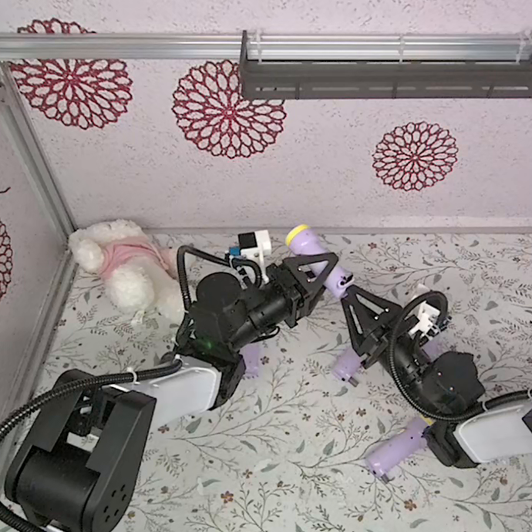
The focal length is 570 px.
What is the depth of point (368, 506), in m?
0.871
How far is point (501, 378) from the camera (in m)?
1.012
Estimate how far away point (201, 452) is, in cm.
92.0
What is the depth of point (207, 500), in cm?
87.2
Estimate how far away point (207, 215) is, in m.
1.249
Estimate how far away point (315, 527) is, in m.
0.848
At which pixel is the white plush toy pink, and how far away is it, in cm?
(142, 274), 93.3 cm
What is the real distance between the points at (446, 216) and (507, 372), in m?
0.392
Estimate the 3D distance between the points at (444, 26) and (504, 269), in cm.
49.0
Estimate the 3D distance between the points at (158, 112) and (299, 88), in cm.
31.3
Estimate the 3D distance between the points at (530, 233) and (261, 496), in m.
0.783
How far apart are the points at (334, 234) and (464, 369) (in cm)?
59.3
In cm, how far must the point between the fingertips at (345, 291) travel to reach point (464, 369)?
20.8
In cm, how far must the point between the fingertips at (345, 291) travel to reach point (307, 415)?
25.7
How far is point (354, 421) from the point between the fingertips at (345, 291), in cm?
25.9
